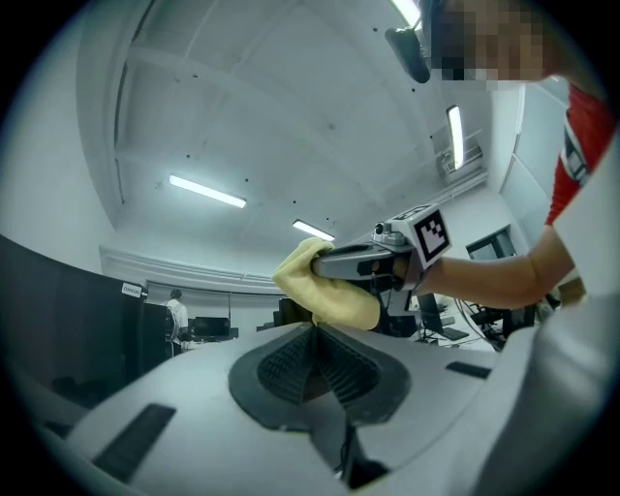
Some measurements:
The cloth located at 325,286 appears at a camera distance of 0.17 meters.
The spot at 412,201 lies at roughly 3.26 meters from the camera.
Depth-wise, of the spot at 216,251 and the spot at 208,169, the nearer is the spot at 208,169.
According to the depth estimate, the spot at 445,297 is 2.24 meters from the camera.
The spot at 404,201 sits 3.35 meters from the camera.
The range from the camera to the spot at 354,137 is 2.01 meters.
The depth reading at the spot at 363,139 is 2.05 meters.
